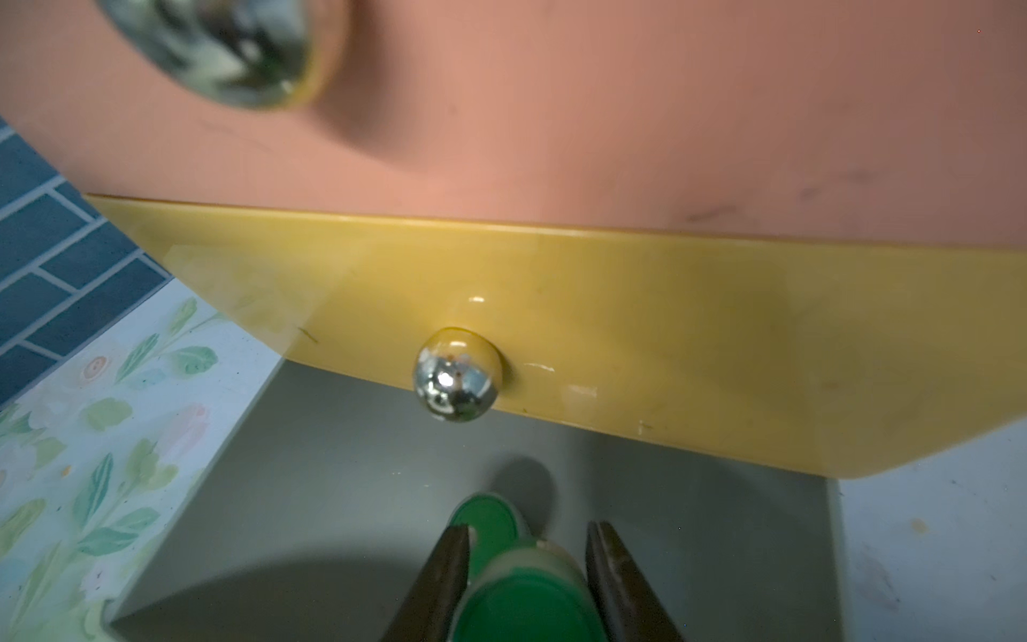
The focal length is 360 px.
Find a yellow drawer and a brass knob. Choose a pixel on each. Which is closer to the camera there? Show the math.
Yellow drawer: pixel (829, 359), depth ≈ 6.2 cm
Brass knob: pixel (458, 368), depth ≈ 8.7 cm
Comparison: 6.2 < 8.7
Closer: yellow drawer
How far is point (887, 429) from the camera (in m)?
0.075
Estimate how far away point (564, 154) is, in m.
0.046
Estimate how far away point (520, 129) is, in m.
0.045
